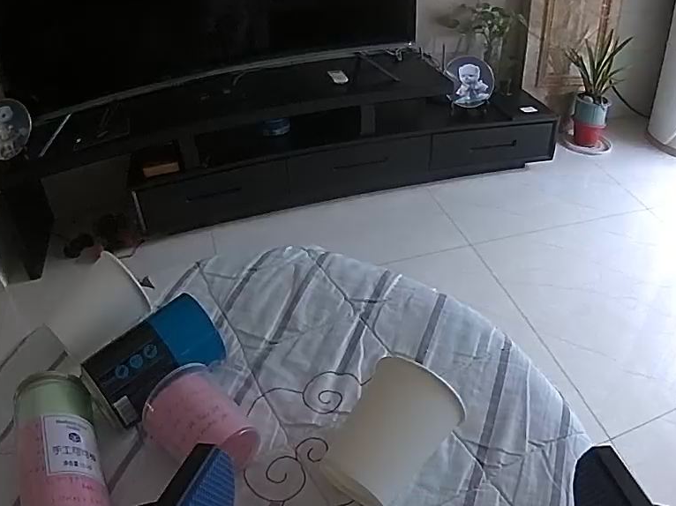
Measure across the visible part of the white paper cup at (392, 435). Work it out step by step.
Physical size ~ 5.8 cm
Edge pixels: (353, 409), (426, 458)
Apparent size = sqrt((426 - 353)**2 + (458 - 409)**2) = 88 px
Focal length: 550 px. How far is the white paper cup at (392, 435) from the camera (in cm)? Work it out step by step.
Distance from the camera = focal length * physical size / apparent size = 550 * 5.8 / 88 = 36.2 cm
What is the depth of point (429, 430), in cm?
35.1
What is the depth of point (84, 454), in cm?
32.4
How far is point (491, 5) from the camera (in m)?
1.923
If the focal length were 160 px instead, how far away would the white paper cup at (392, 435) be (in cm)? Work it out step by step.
Distance from the camera = focal length * physical size / apparent size = 160 * 5.8 / 88 = 10.5 cm
